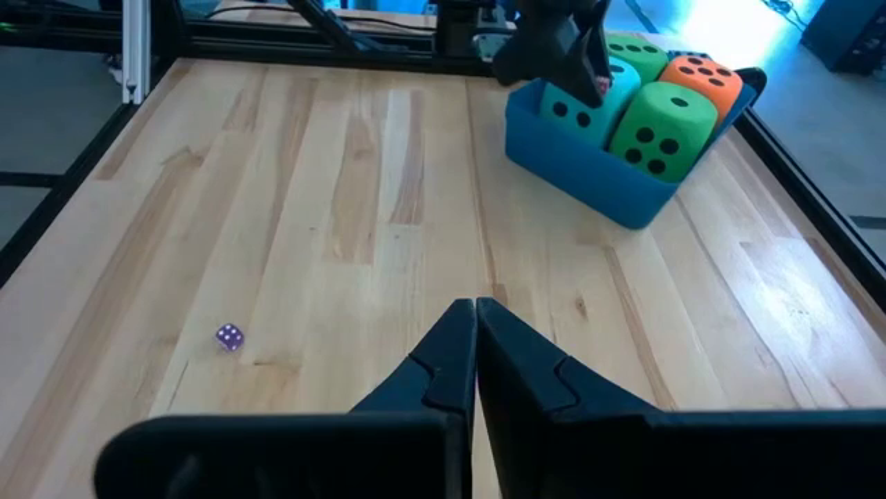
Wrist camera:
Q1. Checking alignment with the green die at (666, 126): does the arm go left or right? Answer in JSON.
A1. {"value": "right"}

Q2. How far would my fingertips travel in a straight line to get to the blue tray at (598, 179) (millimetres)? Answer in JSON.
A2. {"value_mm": 356}

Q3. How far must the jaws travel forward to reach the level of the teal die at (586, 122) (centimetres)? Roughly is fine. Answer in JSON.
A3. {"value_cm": 39}

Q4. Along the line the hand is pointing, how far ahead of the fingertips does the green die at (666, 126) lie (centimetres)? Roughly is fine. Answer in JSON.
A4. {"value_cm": 34}

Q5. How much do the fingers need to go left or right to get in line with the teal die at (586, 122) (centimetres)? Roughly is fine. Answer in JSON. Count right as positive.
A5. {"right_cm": 14}

